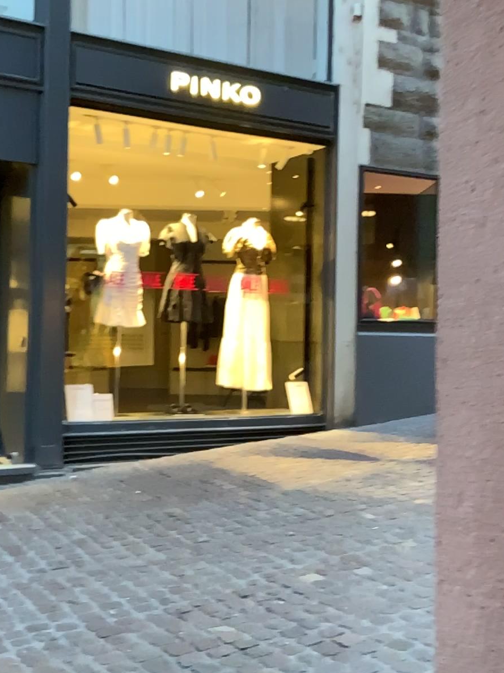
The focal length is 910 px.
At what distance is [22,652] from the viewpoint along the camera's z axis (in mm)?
3252

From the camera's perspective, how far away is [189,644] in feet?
10.7

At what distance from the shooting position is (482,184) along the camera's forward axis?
1848 millimetres

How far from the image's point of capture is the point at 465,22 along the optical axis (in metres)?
1.88

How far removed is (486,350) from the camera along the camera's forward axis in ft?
6.01

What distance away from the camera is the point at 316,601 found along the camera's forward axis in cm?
362

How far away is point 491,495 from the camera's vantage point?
5.98 feet

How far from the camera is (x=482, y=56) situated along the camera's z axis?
6.07 ft

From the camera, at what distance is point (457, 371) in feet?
6.21
